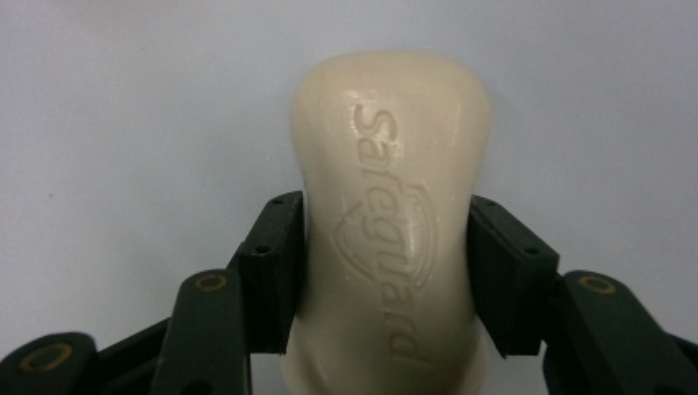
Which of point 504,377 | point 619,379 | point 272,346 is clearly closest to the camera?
point 619,379

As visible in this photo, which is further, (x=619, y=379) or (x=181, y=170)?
(x=181, y=170)

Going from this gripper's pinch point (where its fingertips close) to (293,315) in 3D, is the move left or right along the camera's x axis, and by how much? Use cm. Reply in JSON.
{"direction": "left", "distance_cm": 2.1}

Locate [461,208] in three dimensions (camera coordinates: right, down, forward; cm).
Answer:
(2.4, 0.2, 7.6)

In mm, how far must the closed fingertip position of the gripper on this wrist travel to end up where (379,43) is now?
55

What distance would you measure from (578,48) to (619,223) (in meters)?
0.056

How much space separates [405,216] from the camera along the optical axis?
0.231 feet

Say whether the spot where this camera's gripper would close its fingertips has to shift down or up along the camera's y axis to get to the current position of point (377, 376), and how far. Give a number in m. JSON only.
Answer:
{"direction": "down", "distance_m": 0.029}

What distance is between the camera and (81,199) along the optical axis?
11.2 cm

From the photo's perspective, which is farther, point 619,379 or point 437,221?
point 437,221

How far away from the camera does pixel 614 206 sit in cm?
10.8

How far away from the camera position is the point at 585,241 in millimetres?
108

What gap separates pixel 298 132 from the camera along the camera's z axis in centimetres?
7.9

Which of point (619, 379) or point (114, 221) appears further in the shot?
point (114, 221)

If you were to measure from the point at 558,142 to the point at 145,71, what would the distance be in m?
0.132

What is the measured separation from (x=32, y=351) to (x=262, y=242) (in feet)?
0.122

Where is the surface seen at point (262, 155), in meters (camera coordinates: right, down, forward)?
(-0.027, -0.013, 0.112)

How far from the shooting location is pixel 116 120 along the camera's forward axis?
0.372ft

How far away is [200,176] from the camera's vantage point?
4.39 inches

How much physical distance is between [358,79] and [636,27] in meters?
0.101

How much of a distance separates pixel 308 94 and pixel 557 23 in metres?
0.089

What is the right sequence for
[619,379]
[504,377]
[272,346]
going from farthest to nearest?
1. [504,377]
2. [272,346]
3. [619,379]

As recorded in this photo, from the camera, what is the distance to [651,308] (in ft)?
0.348

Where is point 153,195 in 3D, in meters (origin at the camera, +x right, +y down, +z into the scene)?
(-0.061, -0.001, 0.111)

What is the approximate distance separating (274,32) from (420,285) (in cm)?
9.1

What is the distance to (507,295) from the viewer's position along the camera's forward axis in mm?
69

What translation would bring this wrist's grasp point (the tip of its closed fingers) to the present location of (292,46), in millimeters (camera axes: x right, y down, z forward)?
(-27, -54, 1)
